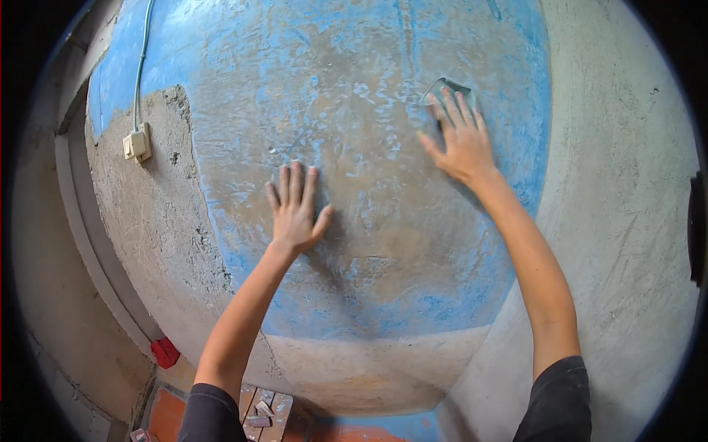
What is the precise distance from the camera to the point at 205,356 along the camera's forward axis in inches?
8.44

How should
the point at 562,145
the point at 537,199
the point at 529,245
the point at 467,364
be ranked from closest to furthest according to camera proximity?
the point at 529,245
the point at 562,145
the point at 537,199
the point at 467,364

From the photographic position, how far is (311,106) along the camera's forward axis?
0.350m

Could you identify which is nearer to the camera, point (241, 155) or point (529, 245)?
point (529, 245)

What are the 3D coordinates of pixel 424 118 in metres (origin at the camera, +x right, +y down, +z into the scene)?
(0.116, -0.198, 0.359)

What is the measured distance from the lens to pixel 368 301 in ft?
1.825

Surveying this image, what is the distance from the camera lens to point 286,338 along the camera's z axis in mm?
654

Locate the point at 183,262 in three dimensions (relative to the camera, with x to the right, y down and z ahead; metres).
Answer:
(-0.516, 0.097, 0.516)

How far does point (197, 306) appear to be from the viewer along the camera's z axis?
2.003 feet

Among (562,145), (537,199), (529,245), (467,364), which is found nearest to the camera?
(529,245)

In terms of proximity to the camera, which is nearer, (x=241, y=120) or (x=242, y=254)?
(x=241, y=120)

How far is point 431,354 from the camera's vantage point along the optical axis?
2.303ft

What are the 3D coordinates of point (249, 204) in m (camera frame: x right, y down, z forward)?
(-0.230, -0.052, 0.435)

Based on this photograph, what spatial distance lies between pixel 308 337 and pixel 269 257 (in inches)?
15.54

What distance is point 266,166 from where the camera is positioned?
400mm

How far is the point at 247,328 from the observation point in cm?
27.9

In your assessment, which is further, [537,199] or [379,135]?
[537,199]

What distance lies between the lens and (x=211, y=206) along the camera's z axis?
44.0 cm

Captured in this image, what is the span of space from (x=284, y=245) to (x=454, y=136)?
352mm

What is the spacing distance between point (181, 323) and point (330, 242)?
0.816 meters

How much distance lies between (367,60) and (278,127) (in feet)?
0.655

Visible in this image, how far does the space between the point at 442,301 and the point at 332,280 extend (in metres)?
0.299

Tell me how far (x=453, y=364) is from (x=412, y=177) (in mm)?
765
